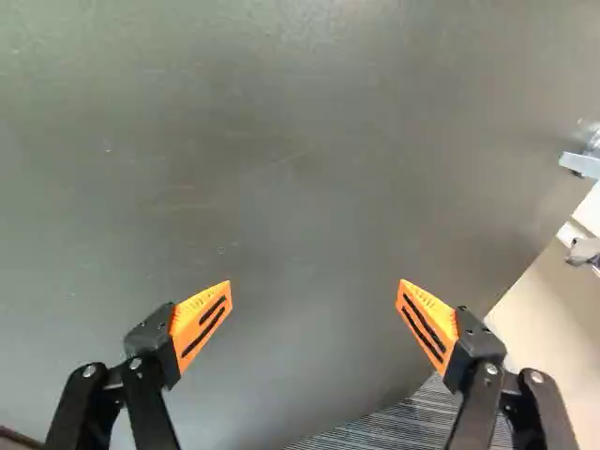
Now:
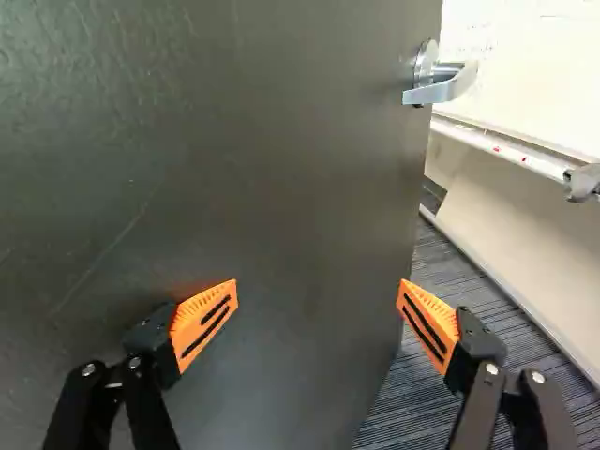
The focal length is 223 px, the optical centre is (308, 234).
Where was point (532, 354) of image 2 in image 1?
hidden
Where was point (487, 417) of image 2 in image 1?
on the gripper
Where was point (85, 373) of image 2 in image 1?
on the gripper
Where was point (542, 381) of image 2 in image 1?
on the gripper
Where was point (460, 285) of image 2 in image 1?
hidden
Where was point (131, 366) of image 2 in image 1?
on the gripper
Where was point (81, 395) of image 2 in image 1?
on the gripper
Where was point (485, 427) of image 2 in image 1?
on the gripper
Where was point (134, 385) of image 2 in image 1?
on the gripper
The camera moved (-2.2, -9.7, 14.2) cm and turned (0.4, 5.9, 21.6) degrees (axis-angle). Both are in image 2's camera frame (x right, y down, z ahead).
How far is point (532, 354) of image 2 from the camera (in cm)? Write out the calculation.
Match in image 1: hidden, so can't triangulate
Estimated depth ~ 86.8 cm
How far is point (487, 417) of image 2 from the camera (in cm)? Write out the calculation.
Match in image 1: it moves with the camera, so can't triangulate
Estimated depth ~ 8.1 cm
